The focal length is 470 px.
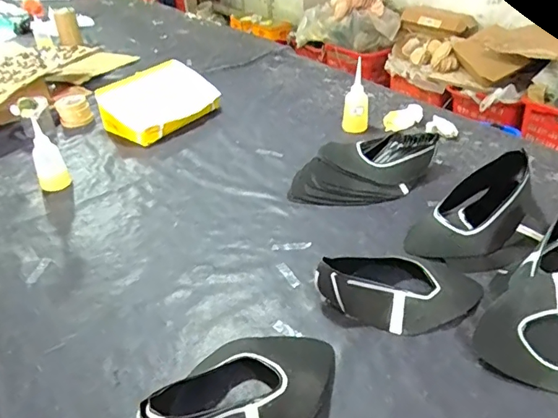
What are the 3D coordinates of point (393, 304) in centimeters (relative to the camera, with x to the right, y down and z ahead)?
(17.2, 14.4, 71.1)

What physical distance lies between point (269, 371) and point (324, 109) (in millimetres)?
917

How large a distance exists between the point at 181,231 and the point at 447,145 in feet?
2.215

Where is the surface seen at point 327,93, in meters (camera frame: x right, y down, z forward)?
(0.151, -0.362, 1.476)

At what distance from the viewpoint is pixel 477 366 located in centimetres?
65.0

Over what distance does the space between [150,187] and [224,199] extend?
19.5cm

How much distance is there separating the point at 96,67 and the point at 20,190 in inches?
31.11

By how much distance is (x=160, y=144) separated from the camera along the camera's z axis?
3.969 ft

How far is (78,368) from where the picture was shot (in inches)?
26.37

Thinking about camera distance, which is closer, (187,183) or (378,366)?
(378,366)

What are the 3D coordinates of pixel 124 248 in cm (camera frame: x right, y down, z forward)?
(-29.1, 7.4, 89.3)

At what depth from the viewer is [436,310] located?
0.718 m

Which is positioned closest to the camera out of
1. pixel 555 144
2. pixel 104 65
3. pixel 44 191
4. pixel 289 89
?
pixel 44 191

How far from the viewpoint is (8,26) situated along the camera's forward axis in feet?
6.947

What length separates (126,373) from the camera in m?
0.668

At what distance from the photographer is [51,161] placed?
105.5cm

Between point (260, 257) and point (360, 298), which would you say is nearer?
point (360, 298)

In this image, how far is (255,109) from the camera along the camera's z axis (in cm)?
136.9

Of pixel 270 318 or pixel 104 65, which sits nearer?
pixel 270 318

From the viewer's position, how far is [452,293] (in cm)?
74.0

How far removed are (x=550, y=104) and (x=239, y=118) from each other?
5.502 ft

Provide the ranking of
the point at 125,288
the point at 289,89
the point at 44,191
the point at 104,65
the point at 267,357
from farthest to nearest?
the point at 104,65
the point at 289,89
the point at 44,191
the point at 125,288
the point at 267,357

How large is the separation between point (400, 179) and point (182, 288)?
0.501 meters
